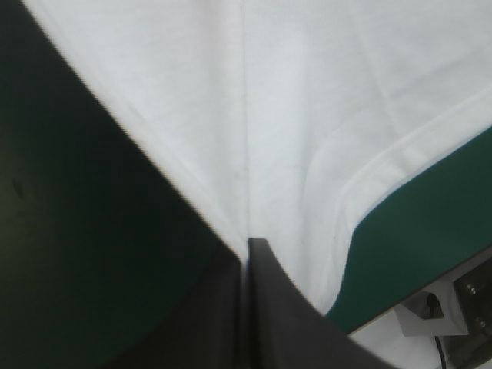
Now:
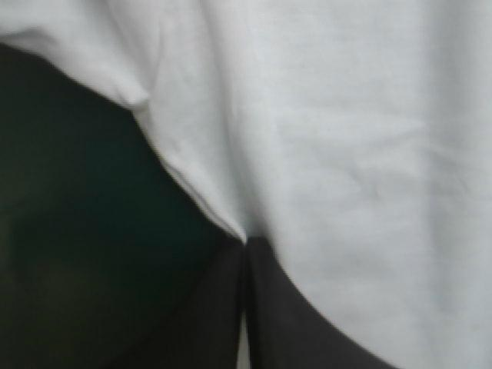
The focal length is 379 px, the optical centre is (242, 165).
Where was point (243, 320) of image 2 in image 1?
on the gripper
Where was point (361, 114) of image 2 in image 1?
out of view
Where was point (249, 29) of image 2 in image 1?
out of view
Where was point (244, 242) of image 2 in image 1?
on the gripper
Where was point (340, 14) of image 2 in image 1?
out of view
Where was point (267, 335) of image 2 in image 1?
on the gripper
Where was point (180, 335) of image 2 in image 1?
on the gripper
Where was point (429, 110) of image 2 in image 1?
out of view
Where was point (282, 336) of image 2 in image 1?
on the gripper
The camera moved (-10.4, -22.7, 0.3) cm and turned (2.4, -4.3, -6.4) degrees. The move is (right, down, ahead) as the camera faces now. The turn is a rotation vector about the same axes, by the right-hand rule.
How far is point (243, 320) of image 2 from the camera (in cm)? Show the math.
In image 1: it moves with the camera, so can't triangulate
Estimated depth ≈ 11.0 cm
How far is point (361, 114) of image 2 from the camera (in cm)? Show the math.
In image 1: out of view, so can't triangulate
Estimated depth ≈ 12.0 cm
